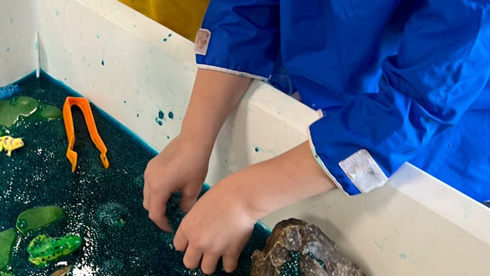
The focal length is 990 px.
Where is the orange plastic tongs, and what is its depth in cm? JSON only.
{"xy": [90, 127], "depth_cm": 122.6}
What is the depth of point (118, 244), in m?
1.120
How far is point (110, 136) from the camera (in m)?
1.233
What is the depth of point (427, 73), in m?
0.888
